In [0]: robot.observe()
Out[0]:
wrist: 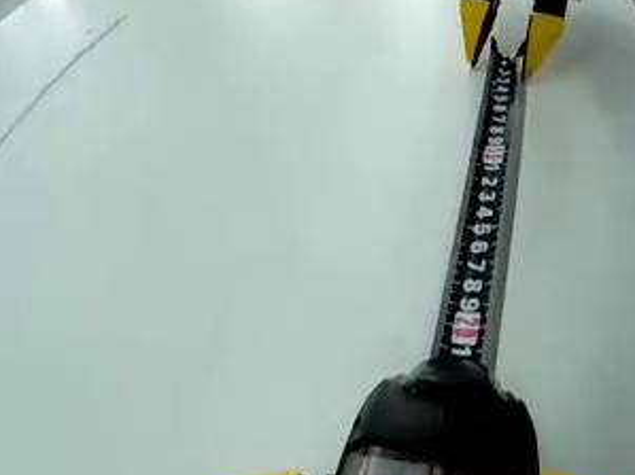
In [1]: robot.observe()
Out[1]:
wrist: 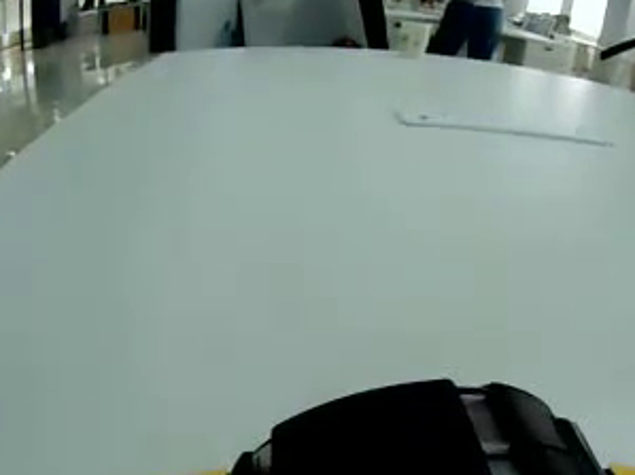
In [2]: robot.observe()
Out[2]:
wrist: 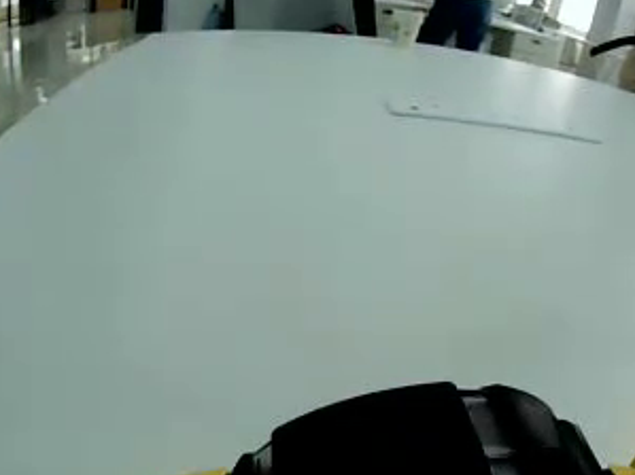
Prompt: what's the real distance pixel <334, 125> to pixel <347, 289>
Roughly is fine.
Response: About 252 mm.

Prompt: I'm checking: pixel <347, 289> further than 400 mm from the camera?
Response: No.

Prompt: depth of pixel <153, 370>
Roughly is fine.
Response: About 186 mm.

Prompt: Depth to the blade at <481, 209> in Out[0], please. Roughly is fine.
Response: About 209 mm.

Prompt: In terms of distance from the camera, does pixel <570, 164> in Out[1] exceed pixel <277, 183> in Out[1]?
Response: Yes.

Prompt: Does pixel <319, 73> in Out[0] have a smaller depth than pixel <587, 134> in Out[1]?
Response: Yes.

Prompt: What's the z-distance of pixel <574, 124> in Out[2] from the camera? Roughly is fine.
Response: About 591 mm.

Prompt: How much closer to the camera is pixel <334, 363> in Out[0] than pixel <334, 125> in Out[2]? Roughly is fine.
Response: 266 mm.

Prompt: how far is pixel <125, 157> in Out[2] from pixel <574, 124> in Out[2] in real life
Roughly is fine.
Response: About 607 mm.

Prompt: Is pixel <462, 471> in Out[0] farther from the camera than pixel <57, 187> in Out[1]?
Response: No.

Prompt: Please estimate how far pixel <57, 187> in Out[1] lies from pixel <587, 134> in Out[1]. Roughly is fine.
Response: About 653 mm.

